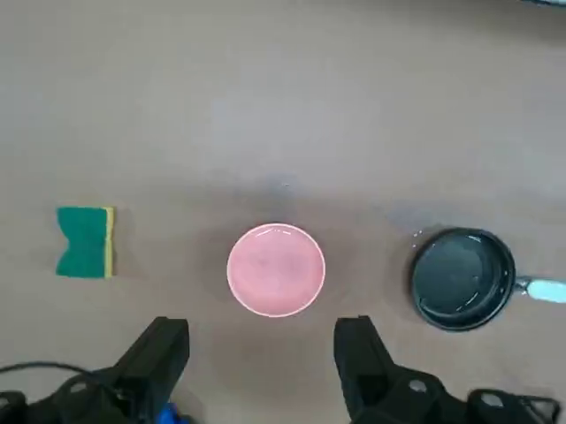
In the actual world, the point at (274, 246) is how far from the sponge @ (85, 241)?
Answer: Approx. 0.276 m
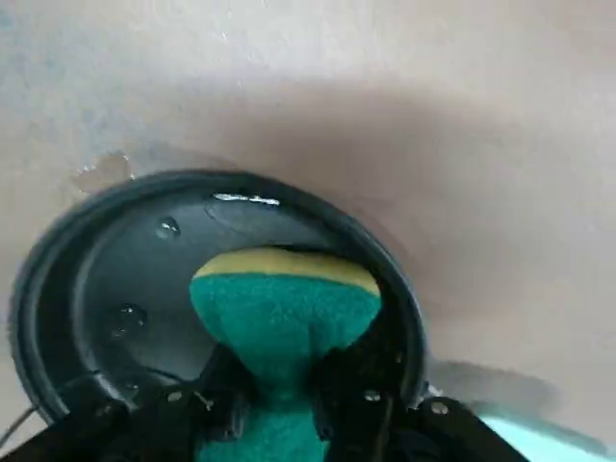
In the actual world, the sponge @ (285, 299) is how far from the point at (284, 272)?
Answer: Approx. 0.009 m
